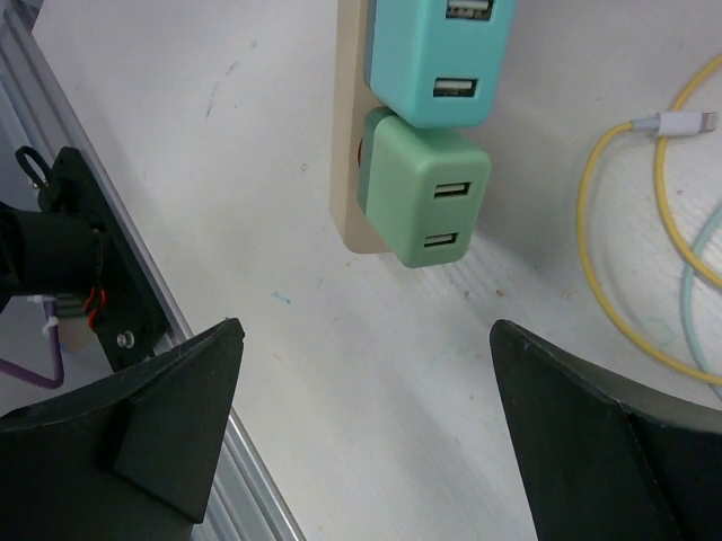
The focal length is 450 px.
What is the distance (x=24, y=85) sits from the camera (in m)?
0.43

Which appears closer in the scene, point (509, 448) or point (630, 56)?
point (630, 56)

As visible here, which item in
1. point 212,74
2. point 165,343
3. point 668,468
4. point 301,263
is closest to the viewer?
point 668,468

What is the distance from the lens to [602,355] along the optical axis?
18.4 centimetres

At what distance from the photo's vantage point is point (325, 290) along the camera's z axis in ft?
0.84

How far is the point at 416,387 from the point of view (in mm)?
227

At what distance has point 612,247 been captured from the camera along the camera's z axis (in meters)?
0.18

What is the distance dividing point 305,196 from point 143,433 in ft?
0.63

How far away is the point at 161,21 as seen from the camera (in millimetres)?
327

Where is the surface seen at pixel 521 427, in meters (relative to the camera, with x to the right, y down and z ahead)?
(0.041, 0.041, 0.119)

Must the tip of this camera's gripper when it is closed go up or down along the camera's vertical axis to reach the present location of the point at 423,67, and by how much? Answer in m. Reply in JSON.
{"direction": "up", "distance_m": 0.070}

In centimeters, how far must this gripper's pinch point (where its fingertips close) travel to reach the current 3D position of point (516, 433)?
5.6

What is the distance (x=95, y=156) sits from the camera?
375 mm

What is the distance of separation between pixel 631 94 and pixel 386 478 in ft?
0.70

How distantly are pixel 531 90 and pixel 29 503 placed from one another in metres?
0.21

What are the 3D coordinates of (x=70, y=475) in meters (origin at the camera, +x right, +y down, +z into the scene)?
(-0.045, 0.029, 0.065)

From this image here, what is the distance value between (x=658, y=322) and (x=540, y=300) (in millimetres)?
45

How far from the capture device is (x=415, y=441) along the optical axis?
22.8cm

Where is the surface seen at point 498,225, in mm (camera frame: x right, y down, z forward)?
(59, -24, 205)

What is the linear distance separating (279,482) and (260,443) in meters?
0.03

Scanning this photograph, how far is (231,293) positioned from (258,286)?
25 millimetres

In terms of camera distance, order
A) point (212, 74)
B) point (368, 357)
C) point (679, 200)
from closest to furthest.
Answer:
point (679, 200) → point (368, 357) → point (212, 74)

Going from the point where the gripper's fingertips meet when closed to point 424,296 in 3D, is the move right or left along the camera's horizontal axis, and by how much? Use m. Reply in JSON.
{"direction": "right", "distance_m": 0.029}

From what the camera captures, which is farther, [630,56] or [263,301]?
[263,301]

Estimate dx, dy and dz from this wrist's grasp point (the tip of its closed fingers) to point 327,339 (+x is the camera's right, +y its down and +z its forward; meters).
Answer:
(-0.023, 0.018, 0.105)

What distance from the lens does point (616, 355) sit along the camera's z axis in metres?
0.18
